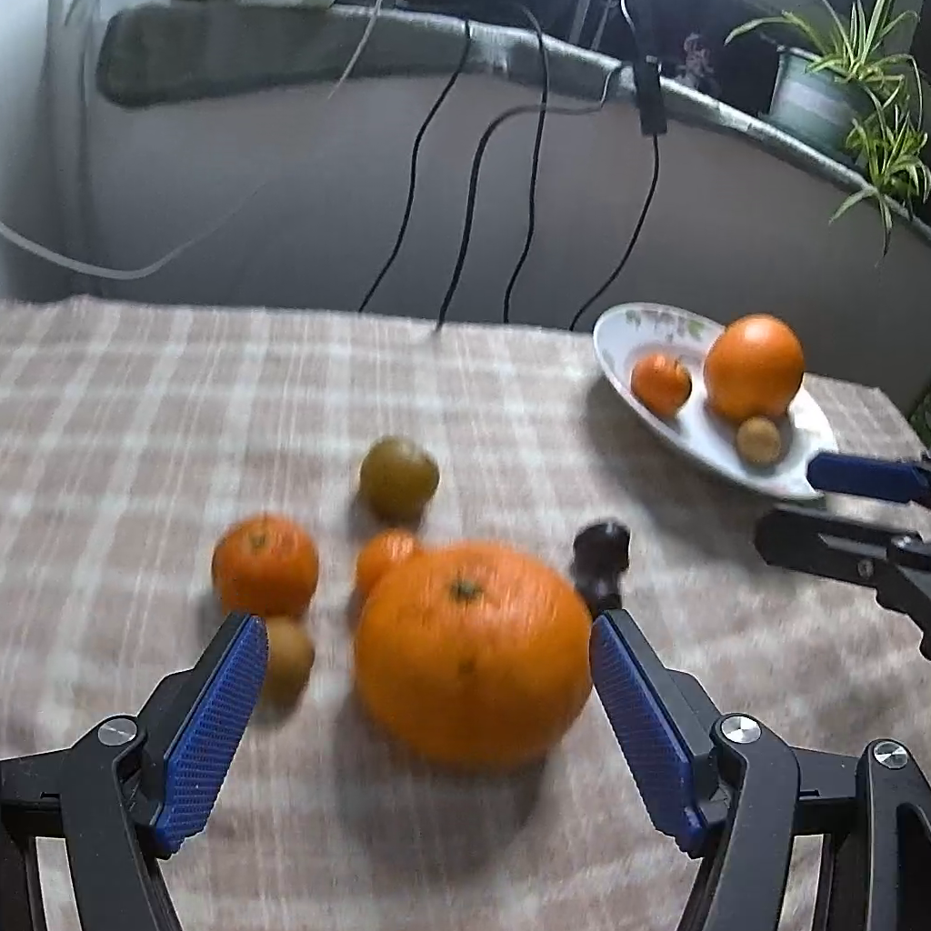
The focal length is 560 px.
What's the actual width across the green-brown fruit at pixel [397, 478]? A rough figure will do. Around 3 cm across.
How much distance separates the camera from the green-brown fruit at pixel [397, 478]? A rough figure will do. Roughly 22 cm from the viewpoint.
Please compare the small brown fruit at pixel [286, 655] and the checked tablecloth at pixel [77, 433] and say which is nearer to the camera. The small brown fruit, by the look of it.
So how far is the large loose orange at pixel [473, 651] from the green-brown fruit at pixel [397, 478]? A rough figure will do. Looks like 10 cm.
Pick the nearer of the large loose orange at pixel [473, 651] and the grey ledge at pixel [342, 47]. The large loose orange is nearer.
